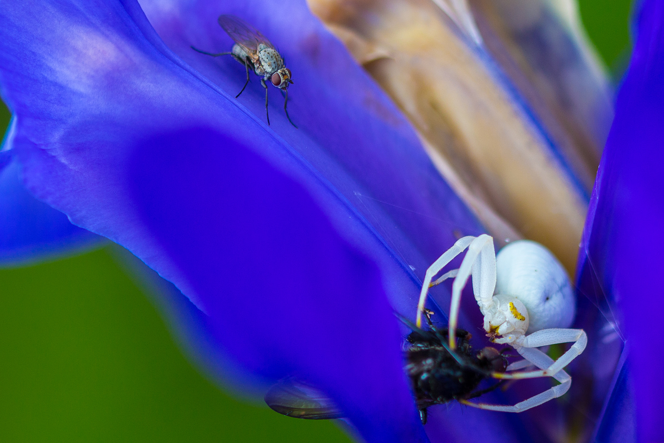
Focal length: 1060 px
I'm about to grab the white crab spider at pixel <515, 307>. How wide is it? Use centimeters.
1.0 centimeters
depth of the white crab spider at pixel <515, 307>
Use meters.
0.059 meters
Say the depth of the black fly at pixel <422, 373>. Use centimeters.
5.4 centimeters
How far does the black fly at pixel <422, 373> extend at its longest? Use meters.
0.012 meters
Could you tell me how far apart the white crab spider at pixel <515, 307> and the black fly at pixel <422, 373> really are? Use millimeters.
8 millimeters
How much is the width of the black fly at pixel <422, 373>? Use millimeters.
5 millimeters
